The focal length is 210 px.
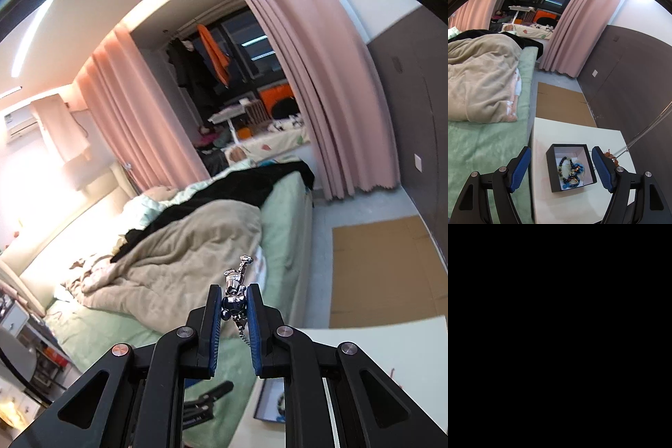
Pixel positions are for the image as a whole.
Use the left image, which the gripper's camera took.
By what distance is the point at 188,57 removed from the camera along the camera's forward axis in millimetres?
1695

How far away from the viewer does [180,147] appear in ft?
6.133

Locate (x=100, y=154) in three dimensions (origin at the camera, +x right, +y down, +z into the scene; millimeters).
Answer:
(-1500, -862, 2171)

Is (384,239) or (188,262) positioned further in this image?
(384,239)

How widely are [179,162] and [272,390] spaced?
199.5 cm

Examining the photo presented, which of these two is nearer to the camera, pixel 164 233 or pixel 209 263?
pixel 209 263

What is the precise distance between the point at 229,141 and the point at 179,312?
1.983 m

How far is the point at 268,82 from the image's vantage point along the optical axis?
2085 mm

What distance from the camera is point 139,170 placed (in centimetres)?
223.9

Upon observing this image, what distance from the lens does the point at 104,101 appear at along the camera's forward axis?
1808mm

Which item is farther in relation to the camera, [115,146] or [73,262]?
[115,146]

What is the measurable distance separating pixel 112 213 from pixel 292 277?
2.122 meters

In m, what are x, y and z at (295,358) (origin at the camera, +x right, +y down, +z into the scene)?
(0.025, 0.047, 0.061)

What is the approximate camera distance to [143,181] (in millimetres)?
2311

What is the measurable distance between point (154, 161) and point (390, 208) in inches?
87.64

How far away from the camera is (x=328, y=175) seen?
1491 millimetres

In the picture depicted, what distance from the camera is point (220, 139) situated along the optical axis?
7.545ft
